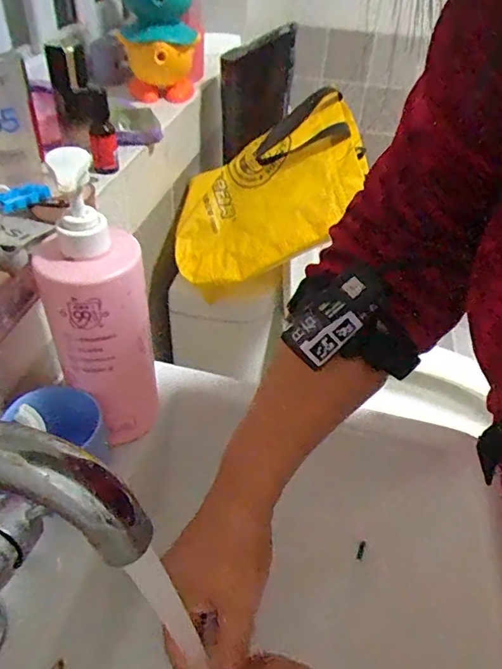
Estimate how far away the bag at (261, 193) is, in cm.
67.2
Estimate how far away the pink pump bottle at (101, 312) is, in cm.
40.9
